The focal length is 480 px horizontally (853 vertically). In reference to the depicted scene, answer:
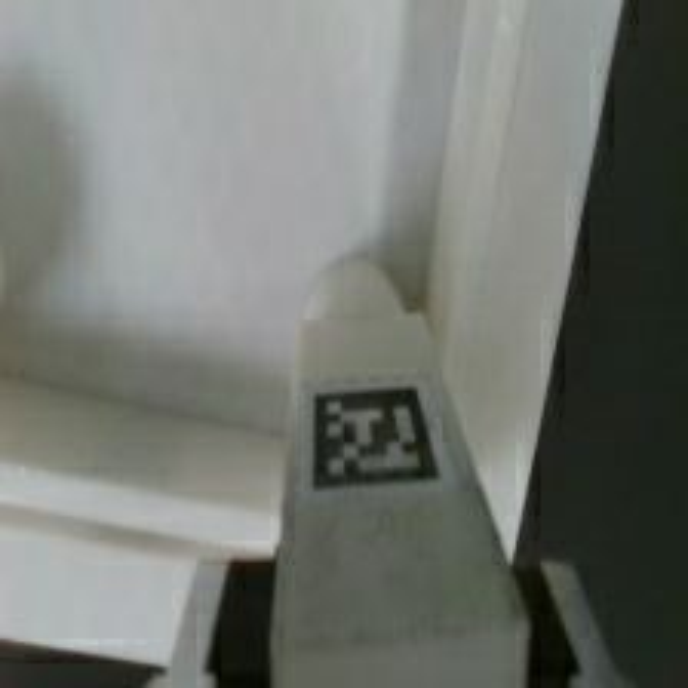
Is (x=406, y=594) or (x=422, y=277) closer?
(x=406, y=594)

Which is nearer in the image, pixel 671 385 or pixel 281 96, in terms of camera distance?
pixel 281 96

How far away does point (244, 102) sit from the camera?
0.421 feet

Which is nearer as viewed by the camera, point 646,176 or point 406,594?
point 406,594

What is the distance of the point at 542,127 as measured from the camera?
110 millimetres

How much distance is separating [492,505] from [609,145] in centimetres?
6.7

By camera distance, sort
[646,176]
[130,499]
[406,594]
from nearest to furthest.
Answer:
[406,594] → [130,499] → [646,176]

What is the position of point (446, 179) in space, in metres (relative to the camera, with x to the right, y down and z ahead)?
(0.027, -0.024, 0.132)

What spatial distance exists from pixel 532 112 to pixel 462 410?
0.142ft

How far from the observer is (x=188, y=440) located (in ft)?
0.449

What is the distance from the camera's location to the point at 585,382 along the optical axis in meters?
0.154

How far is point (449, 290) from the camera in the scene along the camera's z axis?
120 millimetres

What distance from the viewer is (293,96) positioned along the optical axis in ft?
0.423

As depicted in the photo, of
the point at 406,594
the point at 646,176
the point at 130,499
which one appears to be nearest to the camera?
the point at 406,594

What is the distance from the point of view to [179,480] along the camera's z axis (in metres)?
0.126

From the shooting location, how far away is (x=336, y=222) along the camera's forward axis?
13.6 centimetres

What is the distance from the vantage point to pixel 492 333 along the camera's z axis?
120 millimetres

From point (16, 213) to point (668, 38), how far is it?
17.9cm

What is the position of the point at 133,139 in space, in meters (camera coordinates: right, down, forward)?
(-0.057, -0.029, 0.128)

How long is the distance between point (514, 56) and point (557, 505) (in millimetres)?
94

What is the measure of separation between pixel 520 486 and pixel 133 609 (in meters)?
0.104

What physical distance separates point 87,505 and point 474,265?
0.100 metres

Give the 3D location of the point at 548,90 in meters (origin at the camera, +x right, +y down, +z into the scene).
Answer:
(0.044, -0.031, 0.109)
